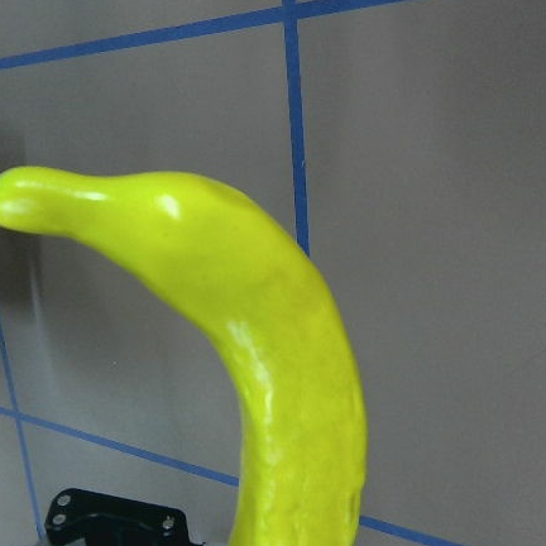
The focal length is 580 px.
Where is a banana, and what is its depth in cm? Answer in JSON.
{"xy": [186, 233], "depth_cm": 13.0}
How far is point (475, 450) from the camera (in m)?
0.415
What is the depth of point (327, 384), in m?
0.143
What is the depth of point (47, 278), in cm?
61.3
